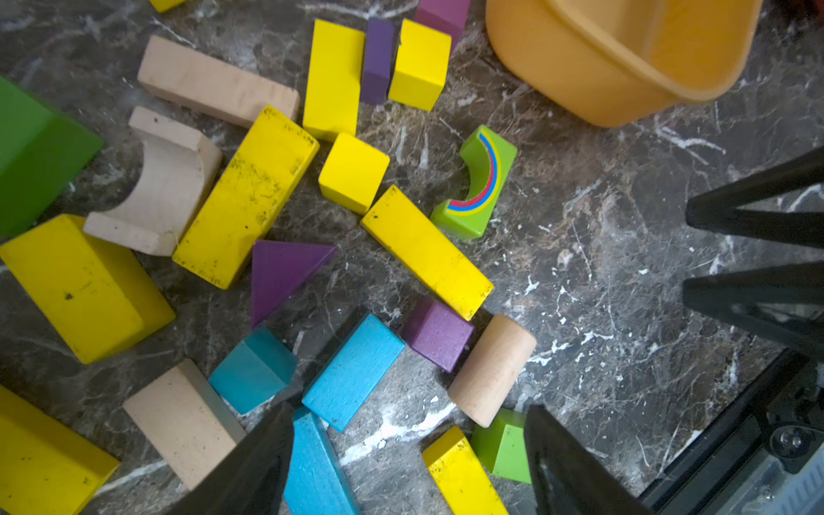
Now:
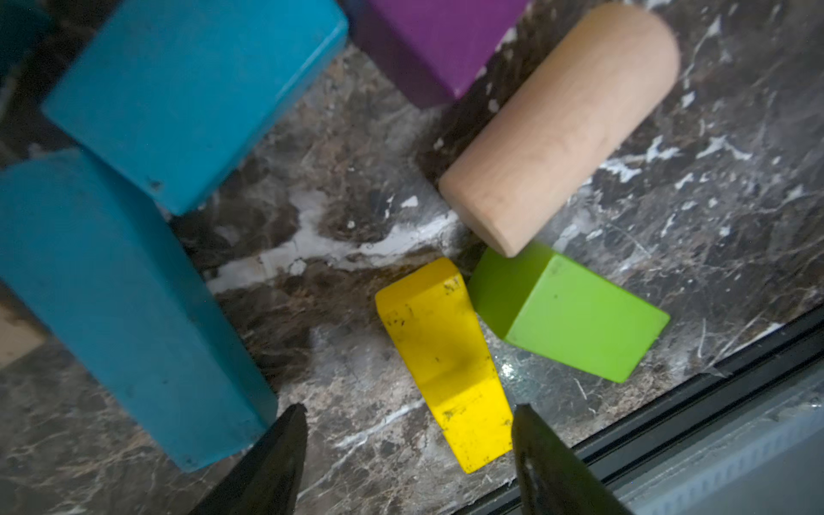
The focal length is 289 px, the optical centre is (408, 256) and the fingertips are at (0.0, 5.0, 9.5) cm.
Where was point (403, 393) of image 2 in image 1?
out of view
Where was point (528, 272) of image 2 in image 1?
[497, 434]
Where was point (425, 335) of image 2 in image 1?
[452, 476]
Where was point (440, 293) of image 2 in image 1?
[456, 450]
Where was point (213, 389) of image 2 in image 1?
out of view
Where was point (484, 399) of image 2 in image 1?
out of view
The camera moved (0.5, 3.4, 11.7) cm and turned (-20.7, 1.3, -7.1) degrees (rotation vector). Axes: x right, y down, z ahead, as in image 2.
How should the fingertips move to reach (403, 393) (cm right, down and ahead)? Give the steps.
In image 1: out of view, so can't triangulate
Estimated depth ≈ 12.4 cm
Right of the camera ≈ -0.2 cm
Down from the camera ≈ 5.5 cm
From the fingertips = (right, down, depth) − fingertips = (-0.2, 5.5, 12.4) − (0.0, 5.0, 9.5) = (-0.2, 0.5, 2.9) cm
Between the fingers? no
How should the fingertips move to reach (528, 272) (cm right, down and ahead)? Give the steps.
In image 1: (497, 434)
Lens distortion: small
Corrected for the turn = (497, 434) rotated by (20.7, -1.3, 7.1) degrees = (465, 319)
Disparity in x = 465 − 528 = -63 px
Pixels from centre = 465 − 408 = 57 px
Depth = (focal length × move right − pixels from centre × move ahead) ÷ disparity = (289 × 0.5 − 57 × 11.7) ÷ (-63) = (144.5 − 666.9) ÷ (-63) = -522.4 ÷ (-63) = 8.3 cm
Right of the camera = (x − centre x) × depth ÷ focal length = (528 − 408) × 8.3 ÷ 289 = 3.4 cm
Down from the camera = (y − centre y) × depth ÷ focal length = (272 − 256) × 8.3 ÷ 289 = 0.5 cm
From the fingertips = (right, down, depth) − fingertips = (3.4, 0.5, 8.3) − (0.0, 5.0, 9.5) = (3.4, -4.5, -1.2) cm
Between the fingers? no
